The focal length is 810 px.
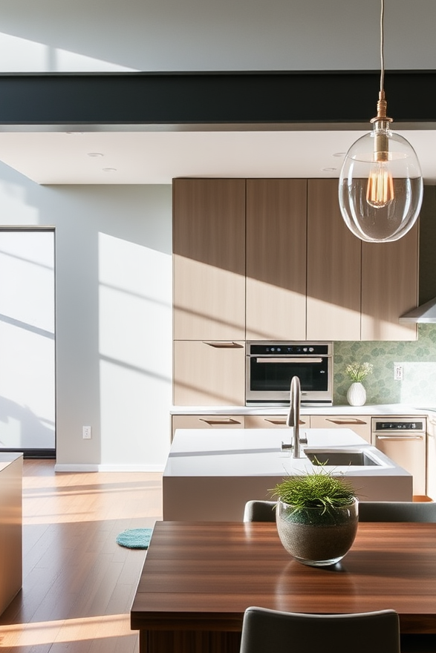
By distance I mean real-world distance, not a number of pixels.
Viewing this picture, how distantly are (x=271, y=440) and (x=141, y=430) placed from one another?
10.5 ft

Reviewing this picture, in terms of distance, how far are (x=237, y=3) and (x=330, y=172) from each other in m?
1.98

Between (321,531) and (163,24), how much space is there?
3.80 m

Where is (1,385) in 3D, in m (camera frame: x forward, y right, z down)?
(8.27, -2.22, 0.61)

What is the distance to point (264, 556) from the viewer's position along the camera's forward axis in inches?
96.6

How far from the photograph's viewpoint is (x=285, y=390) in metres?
7.15

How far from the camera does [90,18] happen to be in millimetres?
5099

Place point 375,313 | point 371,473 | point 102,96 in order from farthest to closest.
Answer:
point 375,313, point 102,96, point 371,473

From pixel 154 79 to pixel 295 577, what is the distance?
3294 mm

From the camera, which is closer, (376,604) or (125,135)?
(376,604)

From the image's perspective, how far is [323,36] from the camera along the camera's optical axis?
16.7ft

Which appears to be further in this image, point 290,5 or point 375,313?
point 375,313

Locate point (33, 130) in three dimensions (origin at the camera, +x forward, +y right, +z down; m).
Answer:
(4.85, -1.09, -1.16)

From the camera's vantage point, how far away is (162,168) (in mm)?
6666

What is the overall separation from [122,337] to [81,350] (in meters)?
0.42

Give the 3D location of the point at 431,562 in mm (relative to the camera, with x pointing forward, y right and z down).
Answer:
(2385, 630, 698)

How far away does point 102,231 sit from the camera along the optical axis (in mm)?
7771

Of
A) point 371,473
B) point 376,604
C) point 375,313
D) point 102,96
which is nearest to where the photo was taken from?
point 376,604

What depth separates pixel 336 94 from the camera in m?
4.67

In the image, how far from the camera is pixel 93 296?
25.5 ft

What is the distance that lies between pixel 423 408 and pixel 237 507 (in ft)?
11.6

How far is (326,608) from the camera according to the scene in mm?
1985

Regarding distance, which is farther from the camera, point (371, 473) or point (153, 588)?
point (371, 473)
